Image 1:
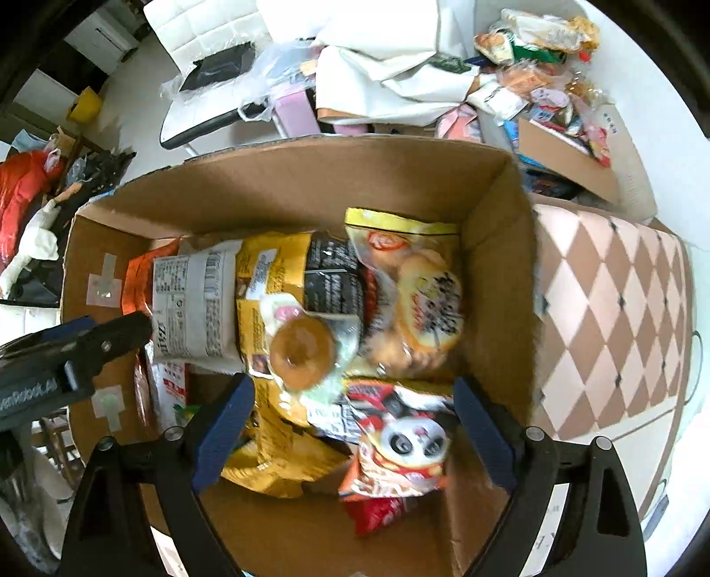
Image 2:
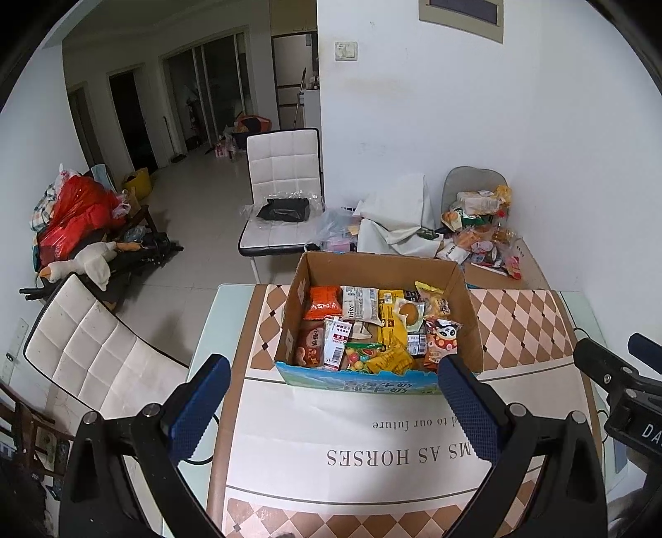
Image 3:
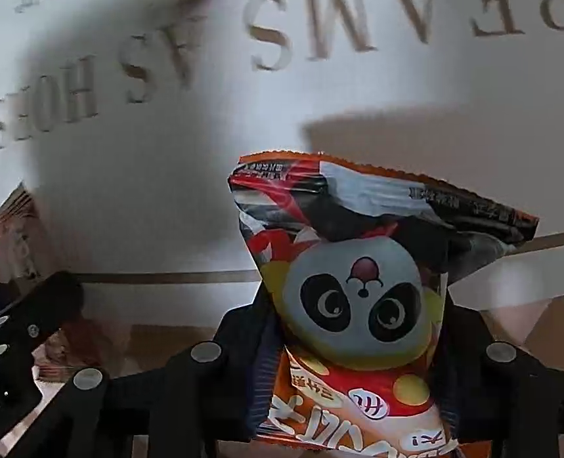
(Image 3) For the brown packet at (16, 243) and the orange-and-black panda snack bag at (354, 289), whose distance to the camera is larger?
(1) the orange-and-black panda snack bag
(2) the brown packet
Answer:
2
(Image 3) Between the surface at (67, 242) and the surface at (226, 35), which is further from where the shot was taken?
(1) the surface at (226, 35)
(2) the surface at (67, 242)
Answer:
2
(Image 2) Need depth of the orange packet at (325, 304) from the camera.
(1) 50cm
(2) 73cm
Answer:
1
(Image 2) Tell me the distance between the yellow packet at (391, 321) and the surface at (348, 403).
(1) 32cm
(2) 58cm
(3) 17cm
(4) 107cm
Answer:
3
